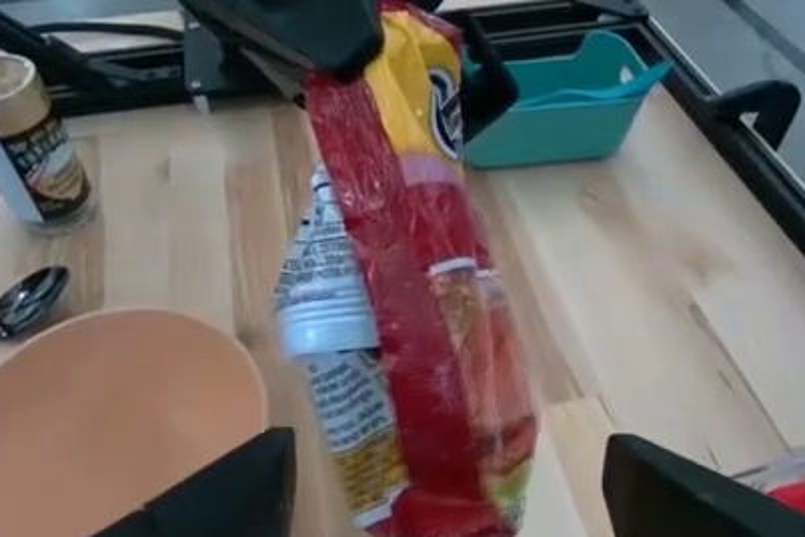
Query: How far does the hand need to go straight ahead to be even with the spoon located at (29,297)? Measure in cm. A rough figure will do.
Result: 31 cm
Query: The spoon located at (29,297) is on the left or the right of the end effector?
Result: left
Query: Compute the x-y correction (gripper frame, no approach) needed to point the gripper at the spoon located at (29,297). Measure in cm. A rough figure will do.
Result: left: 25 cm / down: 6 cm
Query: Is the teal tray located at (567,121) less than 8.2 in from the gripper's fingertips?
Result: no
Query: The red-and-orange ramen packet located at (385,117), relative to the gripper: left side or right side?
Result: left
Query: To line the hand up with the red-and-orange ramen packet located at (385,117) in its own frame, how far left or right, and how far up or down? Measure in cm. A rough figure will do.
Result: left: 1 cm / up: 5 cm
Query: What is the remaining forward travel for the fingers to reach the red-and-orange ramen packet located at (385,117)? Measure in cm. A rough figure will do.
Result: 3 cm
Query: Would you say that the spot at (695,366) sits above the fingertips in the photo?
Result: yes
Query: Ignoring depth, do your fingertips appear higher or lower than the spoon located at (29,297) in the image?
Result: lower
